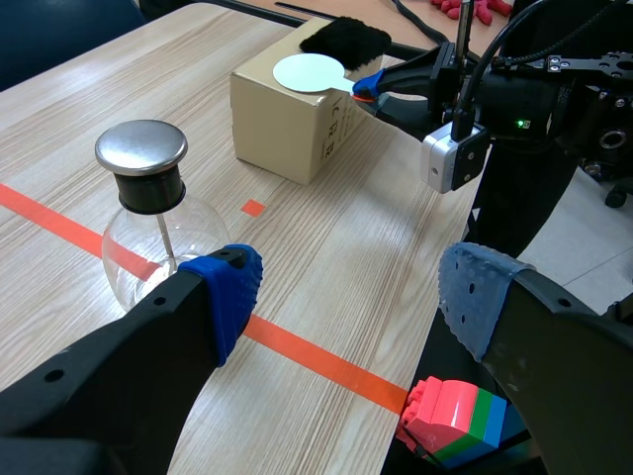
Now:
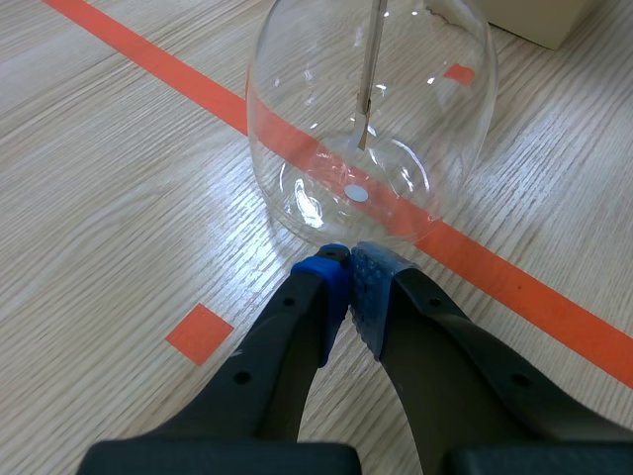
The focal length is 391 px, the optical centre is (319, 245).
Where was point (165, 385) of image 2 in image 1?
hidden
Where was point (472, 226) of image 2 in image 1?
hidden
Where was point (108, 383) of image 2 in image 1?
hidden
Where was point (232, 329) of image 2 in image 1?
hidden
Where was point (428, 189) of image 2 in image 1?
hidden
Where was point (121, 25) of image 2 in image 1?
[17, 193]
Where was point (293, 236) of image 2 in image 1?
hidden
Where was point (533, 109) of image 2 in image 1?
[290, 226]
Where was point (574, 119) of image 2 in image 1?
[312, 229]
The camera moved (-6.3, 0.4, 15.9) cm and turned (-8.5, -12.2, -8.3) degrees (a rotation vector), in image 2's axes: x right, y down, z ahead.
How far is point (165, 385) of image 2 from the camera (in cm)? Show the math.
Match in image 1: hidden, so can't triangulate
Depth by eye ≈ 15.0 cm
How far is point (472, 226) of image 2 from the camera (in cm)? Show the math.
Match in image 1: hidden, so can't triangulate
Depth by eye ≈ 18.4 cm
